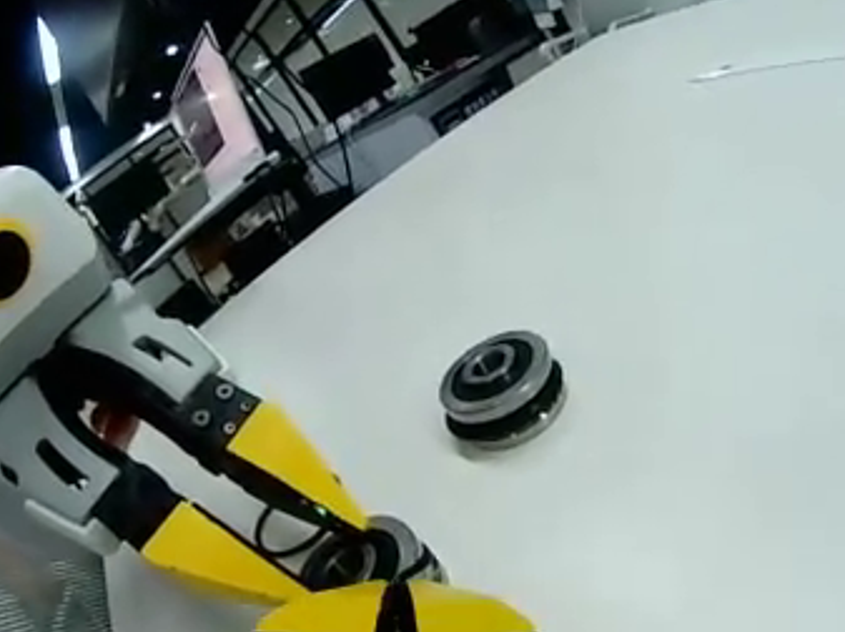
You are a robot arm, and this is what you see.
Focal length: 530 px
Can you estimate how wide the small metal wheel @ (x=502, y=392) actually is?
Answer:
Approx. 4.2 centimeters.
From this vantage point, how far off is the small metal wheel @ (x=502, y=392)?
Answer:
Approx. 16.9 centimeters.
